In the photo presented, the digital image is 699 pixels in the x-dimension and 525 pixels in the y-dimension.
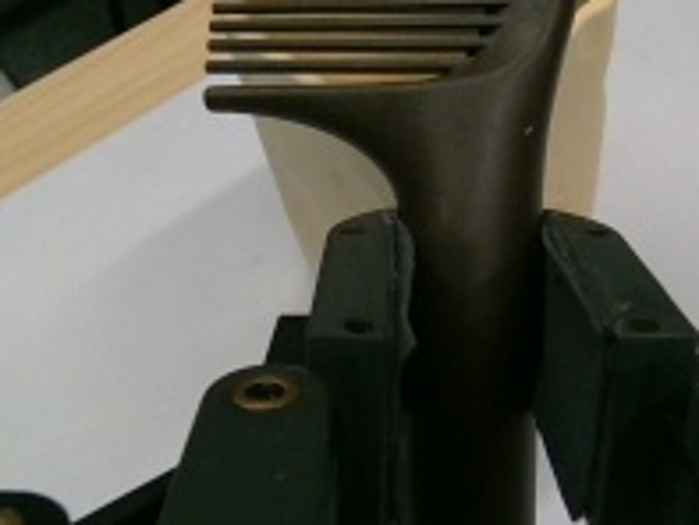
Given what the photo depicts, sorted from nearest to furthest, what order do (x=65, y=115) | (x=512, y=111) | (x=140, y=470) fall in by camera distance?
(x=512, y=111) < (x=140, y=470) < (x=65, y=115)

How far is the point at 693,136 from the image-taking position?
29.5cm

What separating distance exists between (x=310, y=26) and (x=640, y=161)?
22.4 centimetres

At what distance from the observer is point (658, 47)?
331 millimetres

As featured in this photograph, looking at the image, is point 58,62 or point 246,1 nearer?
point 246,1

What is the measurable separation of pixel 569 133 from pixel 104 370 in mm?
176

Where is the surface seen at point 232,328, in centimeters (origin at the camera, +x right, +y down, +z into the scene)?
(-4.1, 2.3, 27.6)

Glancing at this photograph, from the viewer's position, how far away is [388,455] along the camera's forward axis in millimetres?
79

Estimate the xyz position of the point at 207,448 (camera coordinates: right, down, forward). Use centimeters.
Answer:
(-1.2, 1.6, 6.6)

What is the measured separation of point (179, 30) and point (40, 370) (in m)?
0.23

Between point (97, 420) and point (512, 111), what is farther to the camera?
point (97, 420)

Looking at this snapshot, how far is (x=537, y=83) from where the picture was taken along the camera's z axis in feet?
0.32

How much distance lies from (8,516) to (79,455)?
204mm

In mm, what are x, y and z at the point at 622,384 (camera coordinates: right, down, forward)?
(27, 12, 75)

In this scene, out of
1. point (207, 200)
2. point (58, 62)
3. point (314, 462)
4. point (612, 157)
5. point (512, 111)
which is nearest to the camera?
point (314, 462)

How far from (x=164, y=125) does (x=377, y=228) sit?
0.27 metres

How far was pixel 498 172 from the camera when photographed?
3.77 inches

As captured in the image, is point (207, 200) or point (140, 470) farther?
point (207, 200)

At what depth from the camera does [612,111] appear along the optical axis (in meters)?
0.31

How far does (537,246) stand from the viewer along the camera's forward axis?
0.325ft

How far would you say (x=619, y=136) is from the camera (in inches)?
11.88

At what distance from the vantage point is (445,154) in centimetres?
9.6

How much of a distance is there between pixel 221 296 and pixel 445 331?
19.8cm
